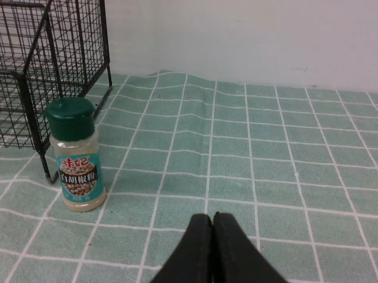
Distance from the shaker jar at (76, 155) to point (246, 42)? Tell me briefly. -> Approximately 35.0 centimetres.
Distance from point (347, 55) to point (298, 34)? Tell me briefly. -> Approximately 8.7 centimetres.
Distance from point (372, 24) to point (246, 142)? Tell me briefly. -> Approximately 27.5 centimetres.
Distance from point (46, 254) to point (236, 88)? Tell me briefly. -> Approximately 38.0 centimetres.
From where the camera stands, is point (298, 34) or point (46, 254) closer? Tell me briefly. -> Going with point (46, 254).
